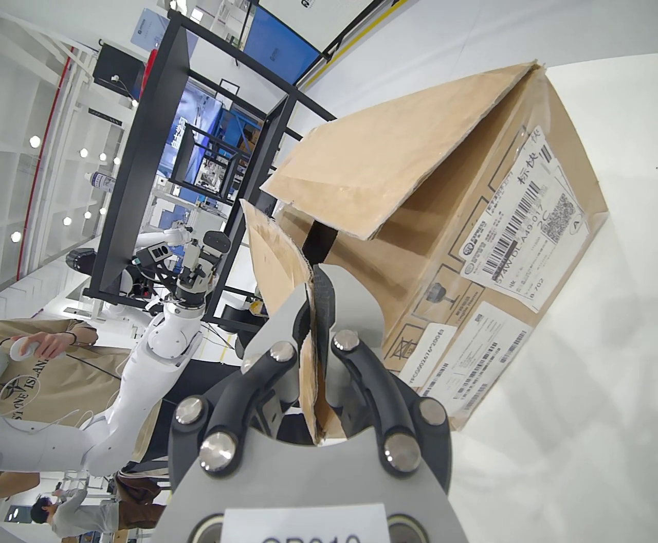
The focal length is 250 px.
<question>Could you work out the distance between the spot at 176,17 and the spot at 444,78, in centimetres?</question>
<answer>roughly 138.5 cm</answer>
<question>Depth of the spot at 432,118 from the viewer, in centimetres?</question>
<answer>roughly 14.1 cm</answer>
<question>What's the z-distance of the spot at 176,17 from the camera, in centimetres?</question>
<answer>roughly 53.3 cm</answer>
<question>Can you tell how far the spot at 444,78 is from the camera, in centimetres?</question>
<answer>roughly 133.9 cm</answer>
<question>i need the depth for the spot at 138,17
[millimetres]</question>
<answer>roughly 2526 mm</answer>
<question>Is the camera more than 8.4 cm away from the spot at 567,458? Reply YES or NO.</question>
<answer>YES</answer>
